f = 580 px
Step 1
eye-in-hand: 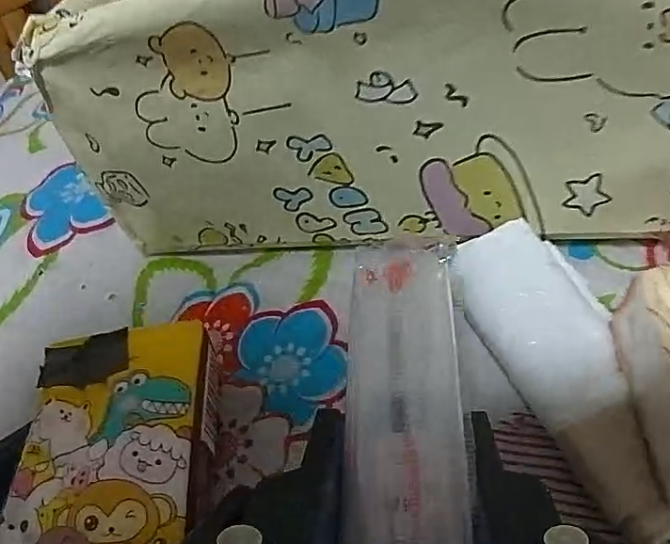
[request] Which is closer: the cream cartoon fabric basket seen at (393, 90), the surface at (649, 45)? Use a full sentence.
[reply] Between the cream cartoon fabric basket seen at (393, 90) and the surface at (649, 45), the one more in the foreground is the surface at (649, 45).
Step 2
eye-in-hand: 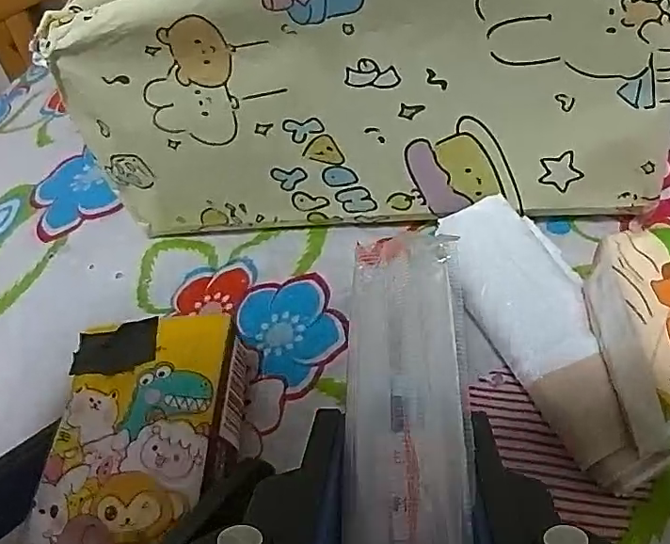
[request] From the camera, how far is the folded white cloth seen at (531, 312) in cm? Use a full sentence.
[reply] The folded white cloth seen at (531, 312) is at a depth of 14.6 centimeters.
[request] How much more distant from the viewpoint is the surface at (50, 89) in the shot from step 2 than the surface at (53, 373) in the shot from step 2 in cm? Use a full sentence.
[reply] The surface at (50, 89) in the shot from step 2 is more remote from the camera than the surface at (53, 373) in the shot from step 2 by 20.9 centimeters.
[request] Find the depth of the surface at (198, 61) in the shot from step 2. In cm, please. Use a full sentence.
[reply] From where the picture was taken, the surface at (198, 61) in the shot from step 2 is about 15.9 centimeters away.
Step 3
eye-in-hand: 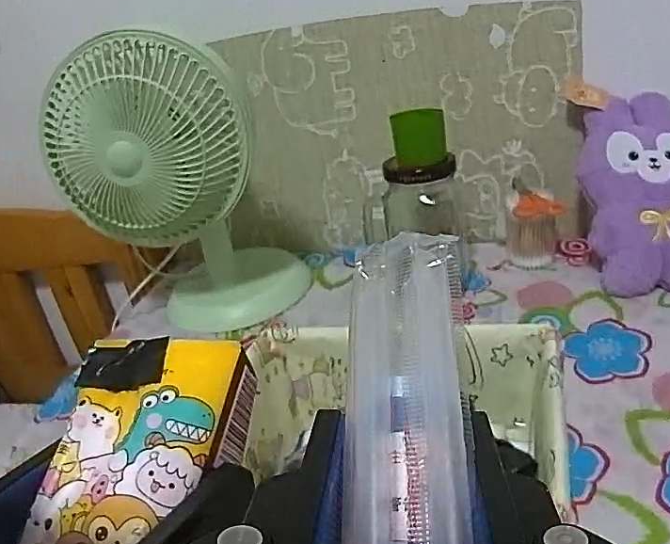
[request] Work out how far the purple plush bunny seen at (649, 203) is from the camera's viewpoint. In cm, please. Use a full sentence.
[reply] From the lens, the purple plush bunny seen at (649, 203) is about 49.6 centimeters away.
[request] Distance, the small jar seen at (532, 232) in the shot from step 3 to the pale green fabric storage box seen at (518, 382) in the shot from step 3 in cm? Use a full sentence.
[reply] The vector from the small jar seen at (532, 232) in the shot from step 3 to the pale green fabric storage box seen at (518, 382) in the shot from step 3 has a length of 27.6 centimeters.
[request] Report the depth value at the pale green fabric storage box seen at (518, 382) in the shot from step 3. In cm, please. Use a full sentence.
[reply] The distance between the lens and the pale green fabric storage box seen at (518, 382) in the shot from step 3 is 35.2 centimeters.
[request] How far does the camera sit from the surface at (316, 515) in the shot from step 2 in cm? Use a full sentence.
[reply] The z-distance from the camera to the surface at (316, 515) in the shot from step 2 is 8.4 centimeters.
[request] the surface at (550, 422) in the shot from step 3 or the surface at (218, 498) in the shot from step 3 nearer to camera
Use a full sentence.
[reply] Depth-wise, of the surface at (550, 422) in the shot from step 3 and the surface at (218, 498) in the shot from step 3, the nearer is the surface at (218, 498) in the shot from step 3.
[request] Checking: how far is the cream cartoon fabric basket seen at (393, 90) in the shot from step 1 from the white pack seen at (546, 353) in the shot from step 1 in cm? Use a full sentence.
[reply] The white pack seen at (546, 353) in the shot from step 1 lies at a distance from the cream cartoon fabric basket seen at (393, 90) in the shot from step 1 of about 7.6 centimeters.
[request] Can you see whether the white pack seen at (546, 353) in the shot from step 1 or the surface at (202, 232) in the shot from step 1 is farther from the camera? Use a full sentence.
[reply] Comparing how far the white pack seen at (546, 353) in the shot from step 1 and the surface at (202, 232) in the shot from step 1 are from the camera, the farther is the surface at (202, 232) in the shot from step 1.
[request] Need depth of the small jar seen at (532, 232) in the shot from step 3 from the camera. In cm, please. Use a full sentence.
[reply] Along the camera's viewing axis, the small jar seen at (532, 232) in the shot from step 3 is 58.6 centimeters out.
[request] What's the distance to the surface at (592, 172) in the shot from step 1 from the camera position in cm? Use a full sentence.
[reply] The image puts the surface at (592, 172) in the shot from step 1 at a depth of 14.5 centimeters.
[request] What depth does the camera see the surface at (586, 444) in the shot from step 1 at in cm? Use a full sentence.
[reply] From where the picture was taken, the surface at (586, 444) in the shot from step 1 is about 11.8 centimeters away.
